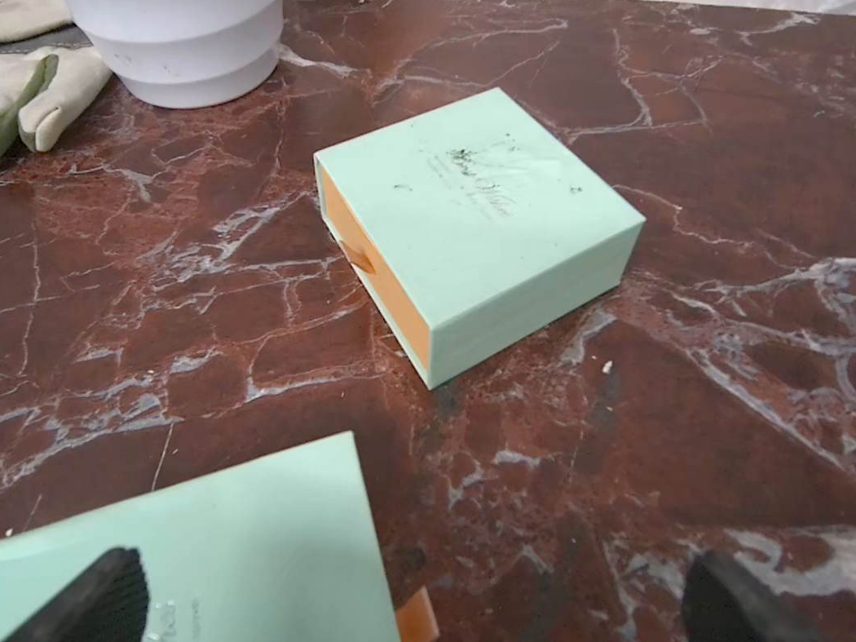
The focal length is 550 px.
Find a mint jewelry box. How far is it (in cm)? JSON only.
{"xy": [483, 233], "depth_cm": 19.3}
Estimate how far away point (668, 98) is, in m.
0.30
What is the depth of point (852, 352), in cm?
20.4
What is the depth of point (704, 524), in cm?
16.7
